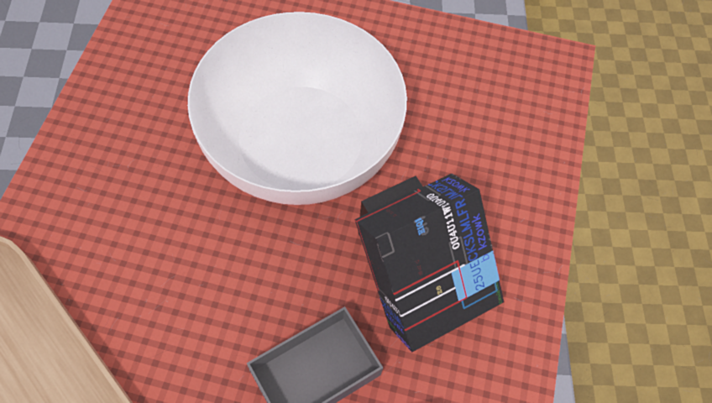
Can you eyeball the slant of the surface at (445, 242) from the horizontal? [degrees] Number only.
51
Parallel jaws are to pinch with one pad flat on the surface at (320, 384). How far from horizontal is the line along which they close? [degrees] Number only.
90
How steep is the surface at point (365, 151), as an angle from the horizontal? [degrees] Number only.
38
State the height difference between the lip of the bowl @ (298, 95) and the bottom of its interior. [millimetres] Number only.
58
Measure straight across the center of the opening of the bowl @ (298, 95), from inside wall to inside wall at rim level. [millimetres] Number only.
164
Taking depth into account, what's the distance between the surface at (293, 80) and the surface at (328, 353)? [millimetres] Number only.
240
